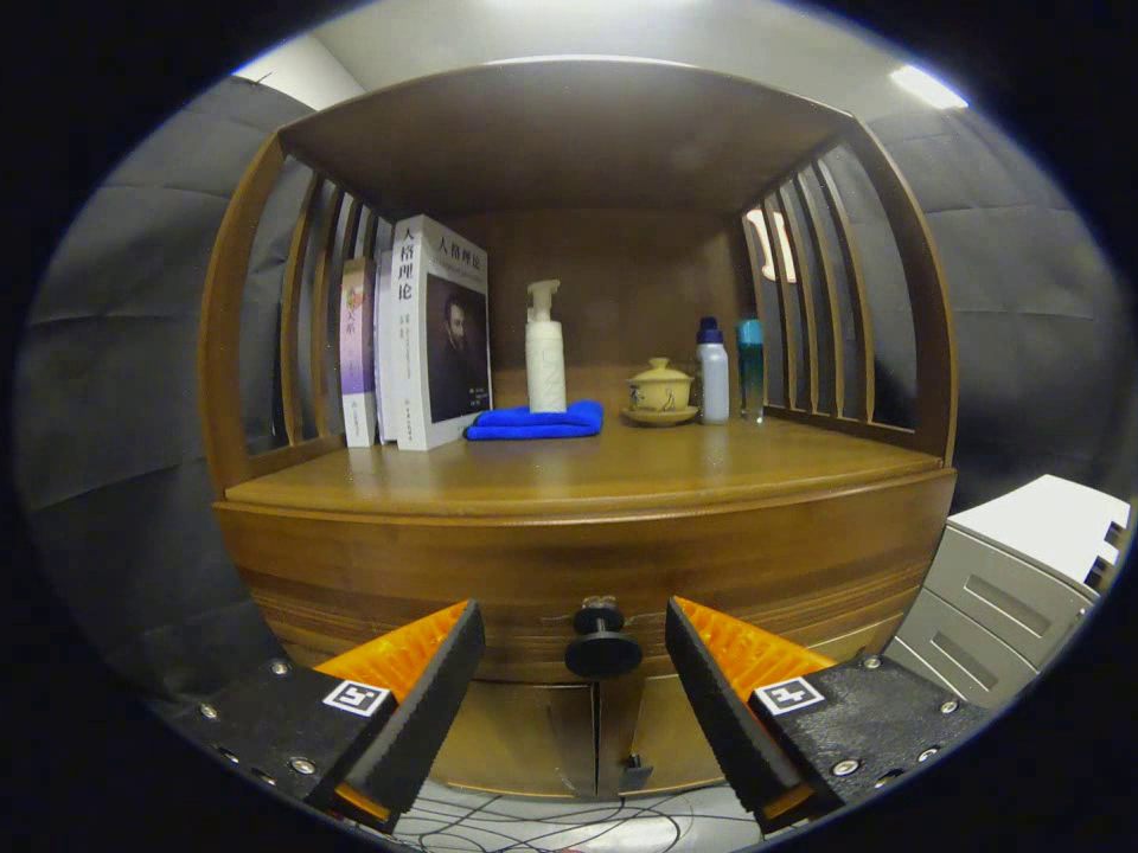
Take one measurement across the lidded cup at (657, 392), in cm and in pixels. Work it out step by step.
Physical span ~ 7.0 cm
Endpoints: (628, 392), (691, 392)
Span in pixels = 691 - 628 = 63 px
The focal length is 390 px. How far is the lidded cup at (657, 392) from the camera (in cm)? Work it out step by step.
Distance = focal length * physical span / span in pixels = 390 * 7.0 / 63 = 43.3 cm
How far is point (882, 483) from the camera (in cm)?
18.7
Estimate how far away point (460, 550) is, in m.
0.19
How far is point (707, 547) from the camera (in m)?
0.19
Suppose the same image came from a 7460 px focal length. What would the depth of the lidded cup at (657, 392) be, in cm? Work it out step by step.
Distance = focal length * physical span / span in pixels = 7460 * 7.0 / 63 = 828.9 cm
